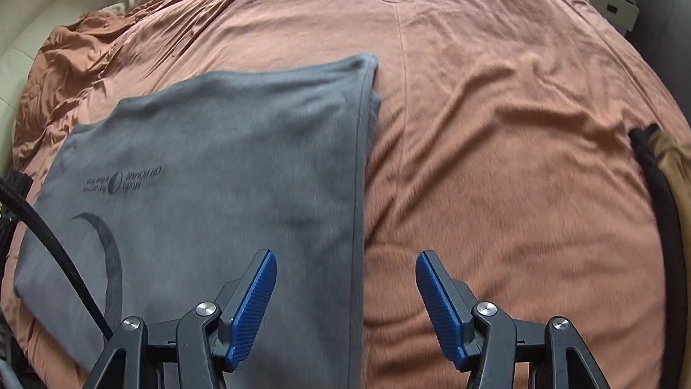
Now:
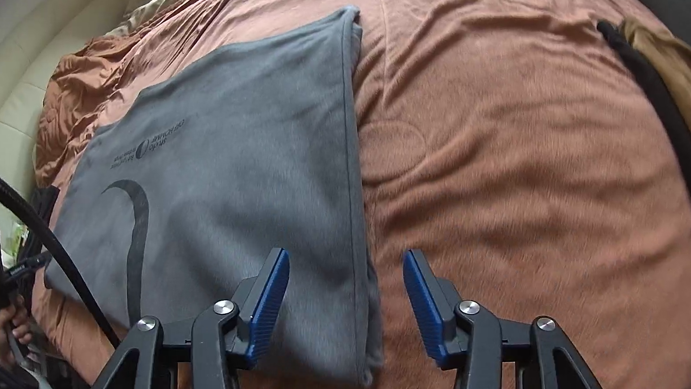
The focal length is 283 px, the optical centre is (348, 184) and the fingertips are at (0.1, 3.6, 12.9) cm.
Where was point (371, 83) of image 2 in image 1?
[383, 186]
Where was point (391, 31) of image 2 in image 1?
[413, 104]
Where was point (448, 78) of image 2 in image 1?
[470, 192]
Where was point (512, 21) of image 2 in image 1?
[548, 117]
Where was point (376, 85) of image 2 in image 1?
[389, 191]
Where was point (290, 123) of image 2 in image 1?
[283, 232]
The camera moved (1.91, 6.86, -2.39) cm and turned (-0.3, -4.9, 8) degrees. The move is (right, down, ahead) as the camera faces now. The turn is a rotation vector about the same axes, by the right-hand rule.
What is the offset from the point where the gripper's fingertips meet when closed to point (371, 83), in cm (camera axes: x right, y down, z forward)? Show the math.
In image 1: (383, 186)
Lens distortion: small
With the camera's turn undone = (383, 186) rotated by (0.3, 4.9, -8) degrees = (408, 178)
Shift in y = 178 - 83 = 95 px
Pixels from centre = 178 - 184 = -6 px
Depth = (focal length × move down - pixels from centre × move ahead) / shift = (283 × 6.86 - (-6) × (-2.39)) / 95 = (1941.38 - 14.34) / 95 = 1927.04 / 95 = 20.3 cm
Right of the camera ≈ 1.8 cm
Down from the camera ≈ -7.6 cm
From the fingertips = (right, down, depth) - fingertips = (1.8, -7.6, 20.3) - (0.1, 3.6, 12.9) = (1.7, -11.2, 7.4) cm
Between the fingers? no
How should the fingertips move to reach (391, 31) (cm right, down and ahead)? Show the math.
In image 1: (413, 104)
Lens distortion: too large to triangulate
Estimated depth ≈ 22.7 cm
Right of the camera ≈ 4.0 cm
Down from the camera ≈ -13.9 cm
From the fingertips = (right, down, depth) - fingertips = (4.0, -13.9, 22.7) - (0.1, 3.6, 12.9) = (3.9, -17.5, 9.8) cm
Between the fingers? no
